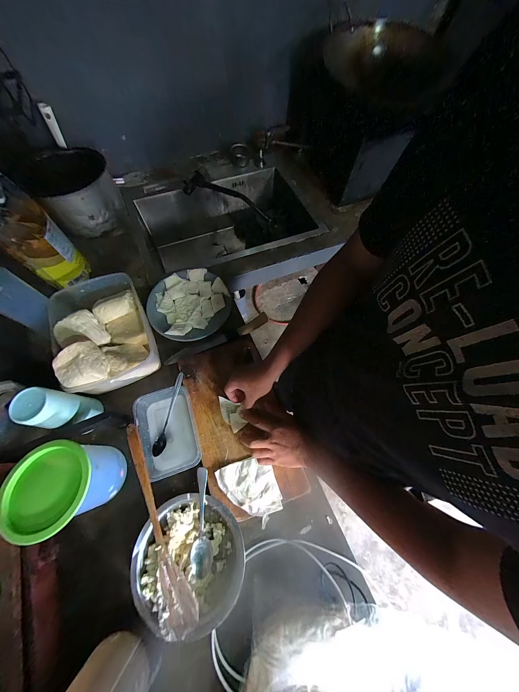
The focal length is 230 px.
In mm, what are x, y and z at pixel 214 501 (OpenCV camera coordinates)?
(-83, 283, 425)

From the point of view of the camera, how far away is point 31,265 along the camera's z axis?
551 mm

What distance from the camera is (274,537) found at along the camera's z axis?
17.61 inches

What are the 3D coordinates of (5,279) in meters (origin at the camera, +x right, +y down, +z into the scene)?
(-0.496, -0.129, 0.457)

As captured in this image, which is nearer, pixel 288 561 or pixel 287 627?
pixel 287 627

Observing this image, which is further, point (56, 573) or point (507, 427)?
point (56, 573)

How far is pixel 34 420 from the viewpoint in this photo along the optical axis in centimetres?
38.8

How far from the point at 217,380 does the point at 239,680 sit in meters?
0.489

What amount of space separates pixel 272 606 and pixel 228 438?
0.909 feet

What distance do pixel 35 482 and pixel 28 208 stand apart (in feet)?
1.915

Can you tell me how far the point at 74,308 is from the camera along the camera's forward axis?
58.1 centimetres

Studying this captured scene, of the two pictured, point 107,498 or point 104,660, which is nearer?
point 104,660

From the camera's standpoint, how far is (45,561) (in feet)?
1.215

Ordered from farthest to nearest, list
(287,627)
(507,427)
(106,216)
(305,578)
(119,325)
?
(106,216) → (119,325) → (305,578) → (287,627) → (507,427)

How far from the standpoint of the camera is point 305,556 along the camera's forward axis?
433 mm

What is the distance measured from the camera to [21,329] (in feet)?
1.831

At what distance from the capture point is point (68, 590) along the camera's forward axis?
1.255 ft

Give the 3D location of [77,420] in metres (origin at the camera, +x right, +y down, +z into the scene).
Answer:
(-0.365, 0.149, 0.470)

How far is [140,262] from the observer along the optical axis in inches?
27.31

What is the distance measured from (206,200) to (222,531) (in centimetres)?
105.6

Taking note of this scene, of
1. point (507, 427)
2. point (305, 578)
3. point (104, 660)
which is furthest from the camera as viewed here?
point (305, 578)

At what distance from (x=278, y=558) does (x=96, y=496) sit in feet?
1.134

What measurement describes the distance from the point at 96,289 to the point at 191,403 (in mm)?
377
